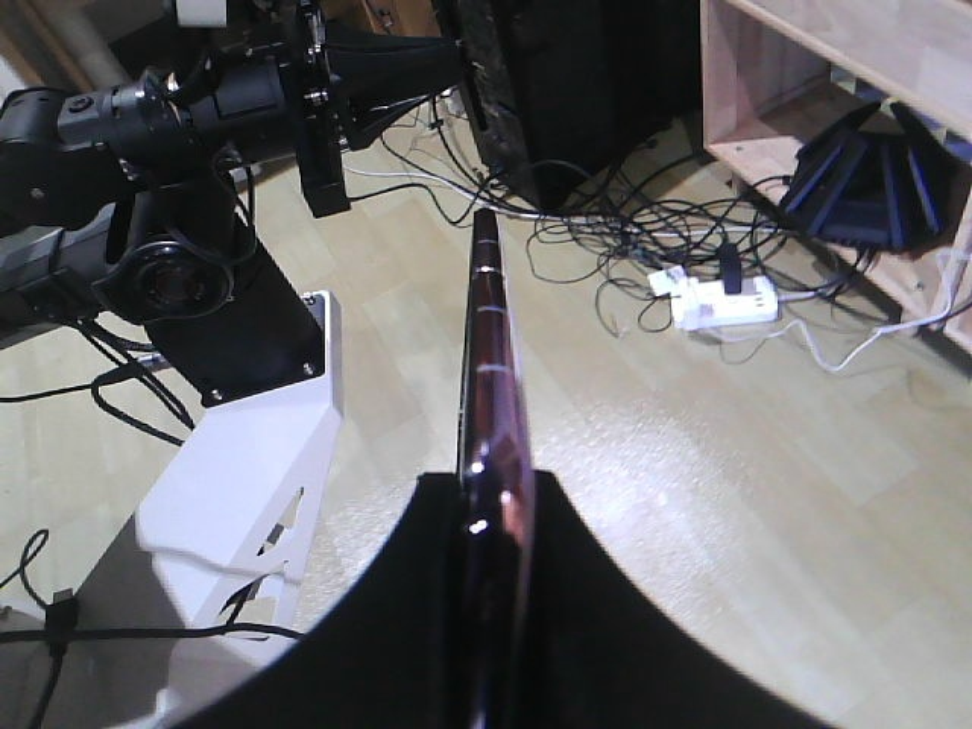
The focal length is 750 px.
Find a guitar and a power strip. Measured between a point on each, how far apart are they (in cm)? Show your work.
Guitar: pixel (489, 336), depth ≈ 13.8 cm
Power strip: pixel (729, 301), depth ≈ 139.7 cm
Offset across the image ≈ 45.2 cm
Depth offset = 139.7 - 13.8 = 125.9 cm
Distance = sqrt(offset across the image^2 + depth offset^2) = sqrt(45.2^2 + 125.9^2) = 133.8 cm
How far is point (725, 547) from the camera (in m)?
1.149
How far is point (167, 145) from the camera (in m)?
0.379
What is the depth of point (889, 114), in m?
1.256
